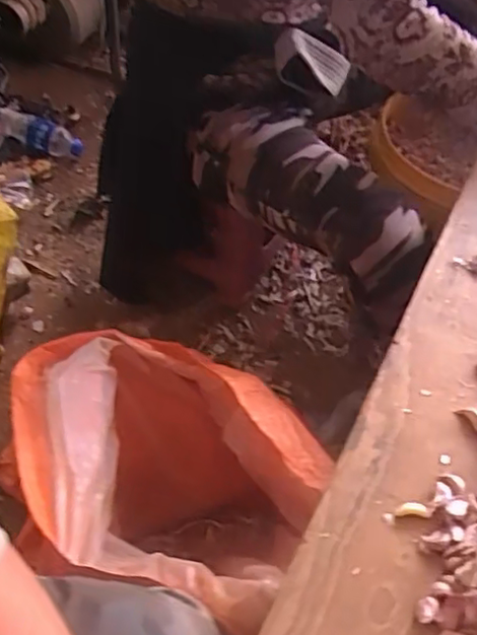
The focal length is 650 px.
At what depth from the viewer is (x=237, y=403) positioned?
2.141 ft

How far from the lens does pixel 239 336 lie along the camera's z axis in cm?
115.1

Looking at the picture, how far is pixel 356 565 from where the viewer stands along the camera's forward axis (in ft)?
1.538

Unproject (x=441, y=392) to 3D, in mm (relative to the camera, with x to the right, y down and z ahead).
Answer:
(176, 65, 571)

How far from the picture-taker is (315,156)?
80.5 cm

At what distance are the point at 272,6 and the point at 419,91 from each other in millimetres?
244

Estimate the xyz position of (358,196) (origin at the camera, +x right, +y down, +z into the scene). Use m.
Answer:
(0.135, -0.137, 0.739)

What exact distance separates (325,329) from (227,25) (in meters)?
0.542

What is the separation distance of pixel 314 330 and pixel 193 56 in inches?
20.69

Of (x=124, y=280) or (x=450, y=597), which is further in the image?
(x=124, y=280)

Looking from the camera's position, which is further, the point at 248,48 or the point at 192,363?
the point at 248,48

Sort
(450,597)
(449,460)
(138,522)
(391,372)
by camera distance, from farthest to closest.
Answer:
(138,522) → (391,372) → (449,460) → (450,597)

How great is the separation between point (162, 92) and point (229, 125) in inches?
16.74

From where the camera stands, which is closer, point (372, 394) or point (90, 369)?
point (372, 394)

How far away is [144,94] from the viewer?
1284 mm

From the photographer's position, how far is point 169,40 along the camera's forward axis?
1172 millimetres

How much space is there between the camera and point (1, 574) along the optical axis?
36.5 cm

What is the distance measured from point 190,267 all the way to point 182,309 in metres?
0.088

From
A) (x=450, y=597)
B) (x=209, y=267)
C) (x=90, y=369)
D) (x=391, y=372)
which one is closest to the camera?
(x=450, y=597)

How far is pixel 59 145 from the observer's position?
142.4 centimetres

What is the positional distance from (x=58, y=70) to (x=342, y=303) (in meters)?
0.992

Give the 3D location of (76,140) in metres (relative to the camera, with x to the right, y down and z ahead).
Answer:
(-0.363, -0.397, 1.447)

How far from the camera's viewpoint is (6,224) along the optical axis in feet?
3.300
